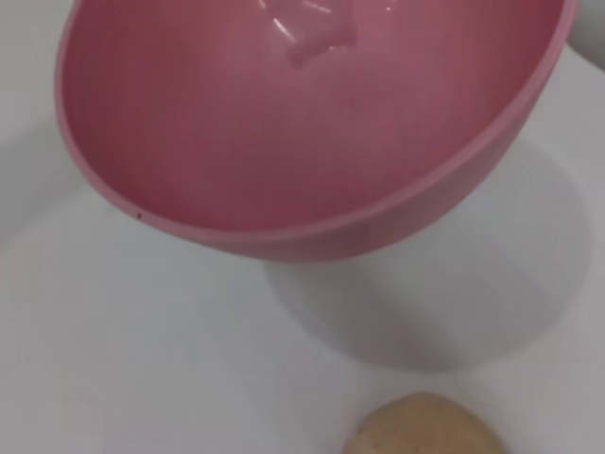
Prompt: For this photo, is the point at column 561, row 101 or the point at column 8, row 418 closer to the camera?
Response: The point at column 8, row 418 is nearer the lens.

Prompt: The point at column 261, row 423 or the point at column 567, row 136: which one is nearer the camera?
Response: That would be the point at column 261, row 423.

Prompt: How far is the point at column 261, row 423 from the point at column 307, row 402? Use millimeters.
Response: Estimated: 21 mm.

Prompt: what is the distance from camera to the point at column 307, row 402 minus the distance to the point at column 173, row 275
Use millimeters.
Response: Approximately -38 mm.

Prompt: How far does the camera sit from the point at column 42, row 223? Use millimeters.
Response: It's 303 mm away.

